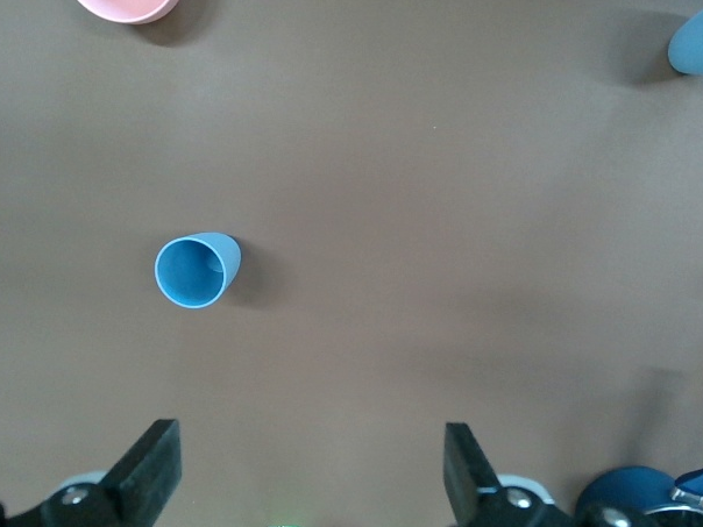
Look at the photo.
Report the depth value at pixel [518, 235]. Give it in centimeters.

56.7 centimeters

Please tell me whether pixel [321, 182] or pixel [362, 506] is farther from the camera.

pixel [362, 506]

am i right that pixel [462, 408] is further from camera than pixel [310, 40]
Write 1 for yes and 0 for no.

1

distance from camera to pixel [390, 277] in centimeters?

58.4 centimeters

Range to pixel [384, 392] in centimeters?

62.2 centimeters

